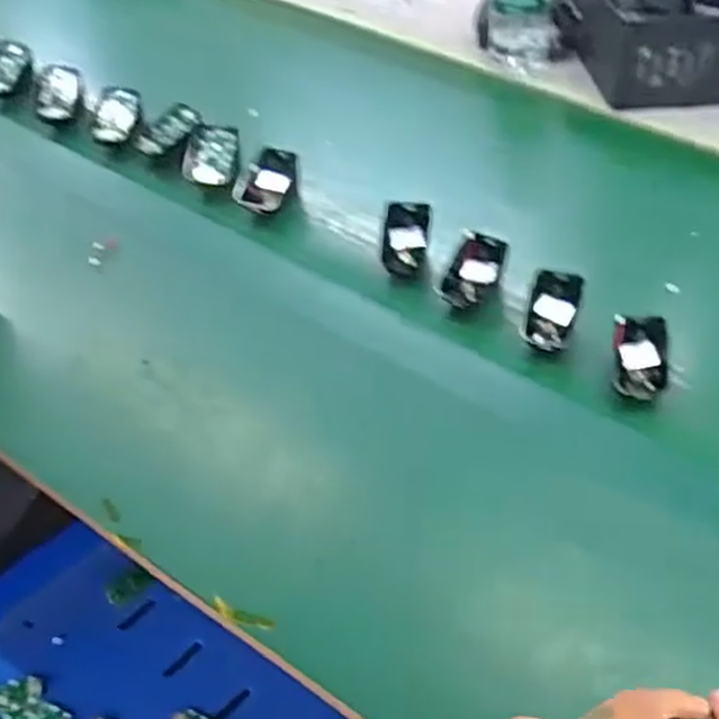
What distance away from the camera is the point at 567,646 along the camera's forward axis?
1.624ft

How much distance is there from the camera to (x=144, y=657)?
0.727 meters

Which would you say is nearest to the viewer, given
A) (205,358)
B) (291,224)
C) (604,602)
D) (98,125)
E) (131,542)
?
(604,602)

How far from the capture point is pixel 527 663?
19.62 inches

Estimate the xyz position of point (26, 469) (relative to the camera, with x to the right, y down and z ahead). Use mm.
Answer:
(-247, 90, 612)

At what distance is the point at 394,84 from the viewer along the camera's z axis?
1062mm

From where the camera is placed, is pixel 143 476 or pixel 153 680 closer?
pixel 143 476

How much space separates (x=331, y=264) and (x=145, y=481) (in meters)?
0.284

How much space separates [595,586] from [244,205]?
0.521 m

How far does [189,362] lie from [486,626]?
34.0 cm

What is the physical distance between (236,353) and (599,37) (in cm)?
56.5

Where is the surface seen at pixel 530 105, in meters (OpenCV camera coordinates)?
(0.224, -0.310, 1.055)

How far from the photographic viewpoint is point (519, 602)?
0.522 meters

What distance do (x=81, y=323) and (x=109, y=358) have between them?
54 mm

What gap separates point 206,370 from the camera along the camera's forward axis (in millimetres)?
686

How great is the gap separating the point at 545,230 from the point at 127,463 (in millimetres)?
567

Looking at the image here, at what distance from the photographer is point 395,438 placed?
0.619m

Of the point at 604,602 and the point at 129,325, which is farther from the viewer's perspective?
the point at 129,325

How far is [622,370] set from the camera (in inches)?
23.94

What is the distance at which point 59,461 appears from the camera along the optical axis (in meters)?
0.615

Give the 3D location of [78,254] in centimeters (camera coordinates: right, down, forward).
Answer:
(-25.9, -8.6, 80.5)

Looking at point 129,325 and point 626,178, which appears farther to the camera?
point 626,178

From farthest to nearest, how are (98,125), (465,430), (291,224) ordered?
1. (98,125)
2. (291,224)
3. (465,430)
